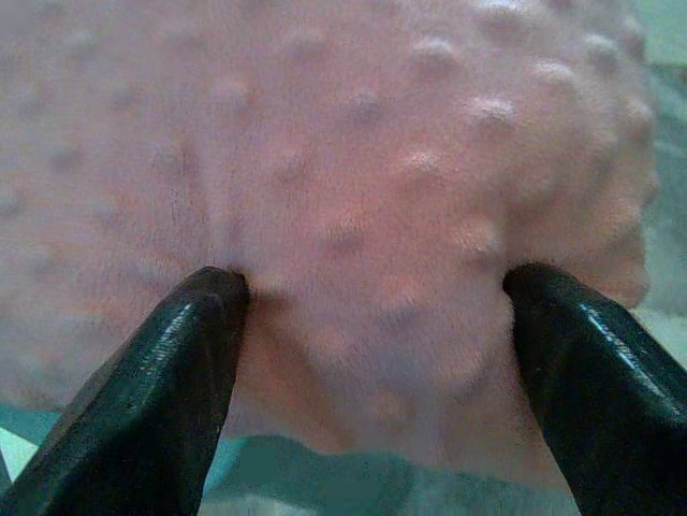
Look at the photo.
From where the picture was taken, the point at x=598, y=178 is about 0.097m away.
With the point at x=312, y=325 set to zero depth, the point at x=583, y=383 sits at -0.021m.
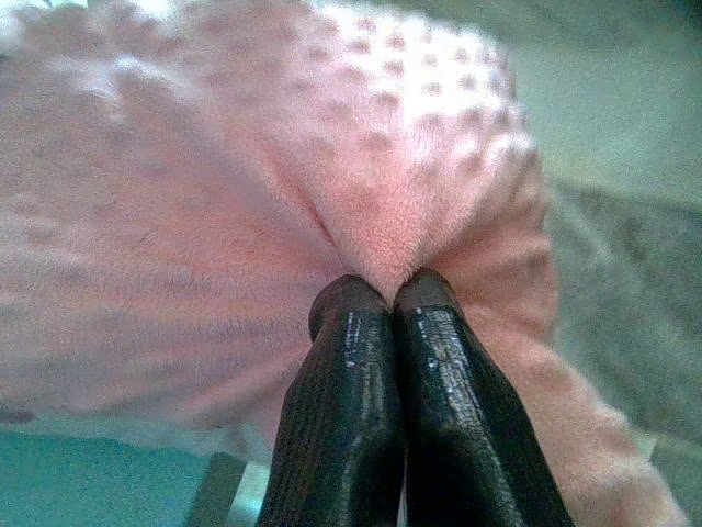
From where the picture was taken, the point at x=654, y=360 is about 0.478m away.
